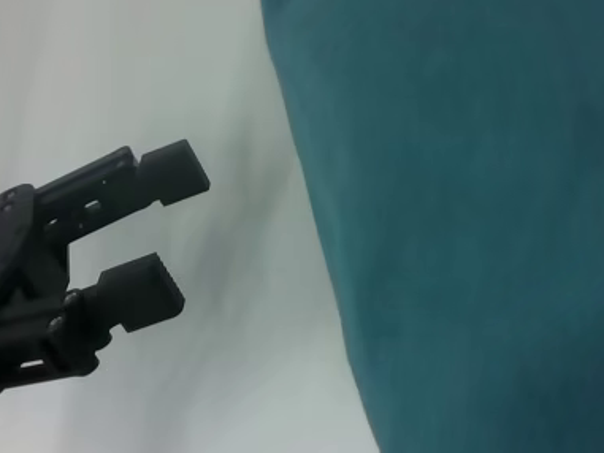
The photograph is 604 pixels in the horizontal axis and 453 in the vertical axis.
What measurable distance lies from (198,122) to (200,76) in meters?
0.02

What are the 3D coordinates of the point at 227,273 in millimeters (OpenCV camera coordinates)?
(-29, 18, 366)

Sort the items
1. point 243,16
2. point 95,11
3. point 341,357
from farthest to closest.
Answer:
point 95,11 > point 243,16 > point 341,357

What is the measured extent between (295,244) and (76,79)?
0.25 metres

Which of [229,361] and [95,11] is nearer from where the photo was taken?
[229,361]

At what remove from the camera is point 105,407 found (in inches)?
16.57

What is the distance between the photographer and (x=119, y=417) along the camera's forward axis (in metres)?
0.41

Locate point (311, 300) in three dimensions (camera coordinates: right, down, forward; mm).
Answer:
(3, 25, 322)

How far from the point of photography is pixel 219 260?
37.3 centimetres

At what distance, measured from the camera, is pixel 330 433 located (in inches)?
11.79

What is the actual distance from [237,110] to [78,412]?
162 millimetres

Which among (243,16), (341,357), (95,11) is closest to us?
(341,357)

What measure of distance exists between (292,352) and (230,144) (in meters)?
0.10

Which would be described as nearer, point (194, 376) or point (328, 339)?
point (328, 339)

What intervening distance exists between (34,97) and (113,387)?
0.773 ft

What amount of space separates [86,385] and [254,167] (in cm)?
14.6

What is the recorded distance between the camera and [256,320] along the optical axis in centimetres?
34.4

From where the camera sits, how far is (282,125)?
1.176ft

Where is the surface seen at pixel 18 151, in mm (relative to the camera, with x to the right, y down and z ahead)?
(-173, -46, 587)

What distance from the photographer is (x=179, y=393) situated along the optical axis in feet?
1.23

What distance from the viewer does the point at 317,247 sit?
1.066 ft

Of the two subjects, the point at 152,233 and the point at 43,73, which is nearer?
the point at 152,233

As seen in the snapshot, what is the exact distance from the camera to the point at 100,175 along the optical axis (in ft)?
1.11
